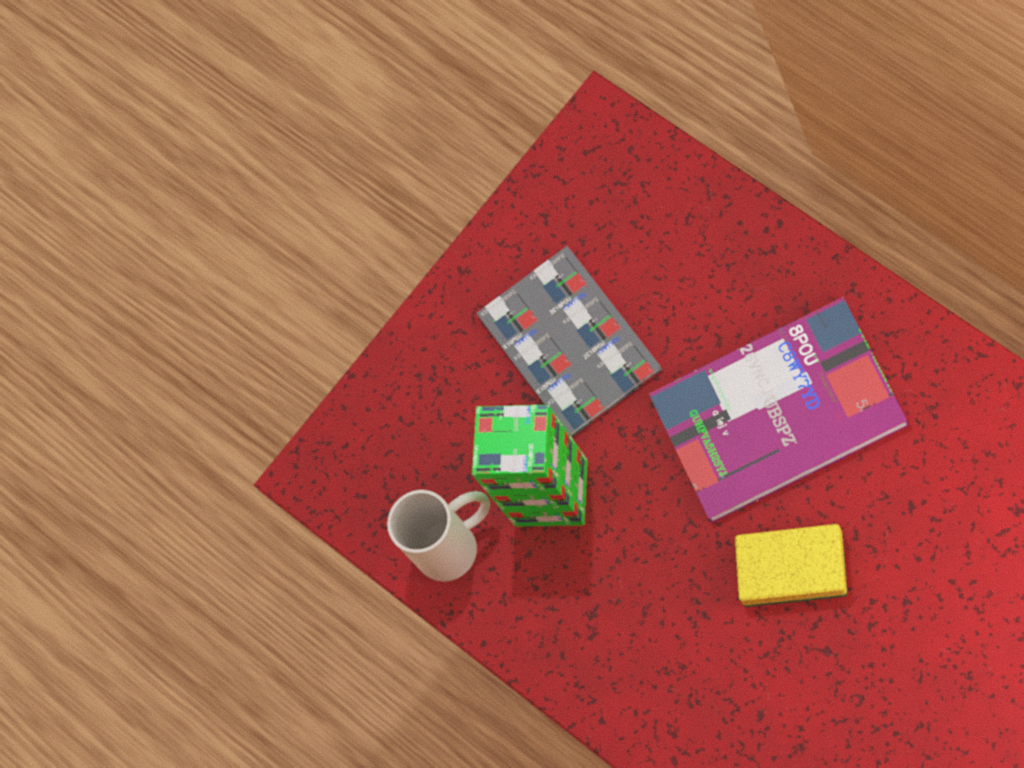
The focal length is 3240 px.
> Let me know the depth of the mug at (x=436, y=532). Report lengths in feet. Reply in plain English.
Approximately 11.1 ft.
> The sponge at (x=791, y=565) from the book at (x=569, y=341), distance in feet? Reply in plain English.
Roughly 1.2 ft.
> Let me know the depth of the sponge at (x=791, y=565). Report lengths in feet. Reply in plain English.
Depth: 10.7 ft.
> Does the camera see the book at (x=569, y=341) from a shorter distance than point (x=900, y=266)? Yes or no?
yes
> Please verify whether the lens is less than 20 ft from point (x=158, y=742). Yes or no?
yes
> Quick one: how much further out is point (x=199, y=321) than point (x=544, y=337) in feet? Reply in plain English.
Point (x=199, y=321) is 2.9 ft farther back.
> How far is point (x=1011, y=401) from me, looking through this camera in feet? Reply in plain English.
Roughly 10.8 ft from the viewpoint.
